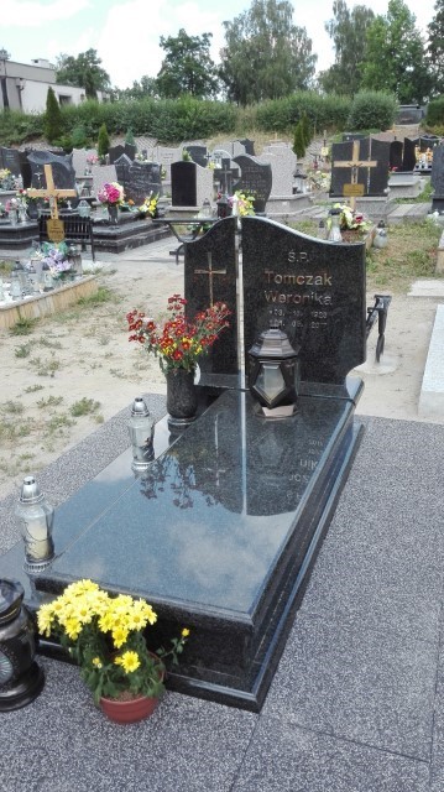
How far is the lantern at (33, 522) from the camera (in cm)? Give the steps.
Opposite edges: (28, 475), (45, 566)
Actual size ≈ 28.6 cm
Size in the image = √((45 - 28)² + (566 - 475)²) = 93 px
Focal length ≈ 570 px
Depth = focal length · actual size / size in the image = 570 · 28.6 / 93 = 175.3 cm
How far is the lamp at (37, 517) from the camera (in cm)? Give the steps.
Opposite edges: (28, 476), (44, 567)
Actual size ≈ 28.8 cm
Size in the image = √((44 - 28)² + (567 - 476)²) = 92 px
Depth = focal length · actual size / size in the image = 570 · 28.8 / 92 = 178.4 cm
